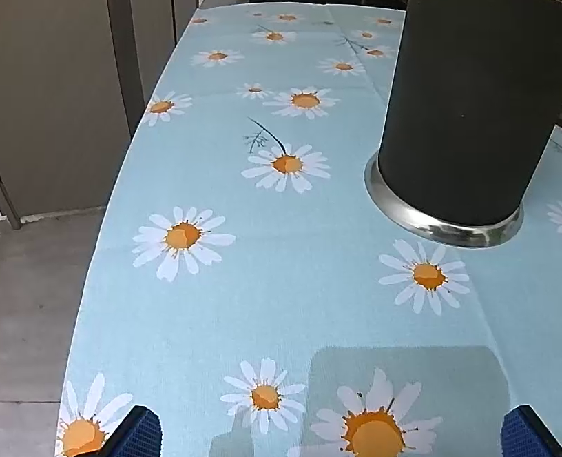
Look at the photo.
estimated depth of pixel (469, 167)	225 millimeters
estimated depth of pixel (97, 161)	1444 millimeters
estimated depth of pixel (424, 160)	237 millimeters
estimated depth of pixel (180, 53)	491 millimeters
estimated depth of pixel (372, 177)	289 millimeters
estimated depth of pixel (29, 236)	1534 millimeters
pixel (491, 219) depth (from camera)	249 millimeters
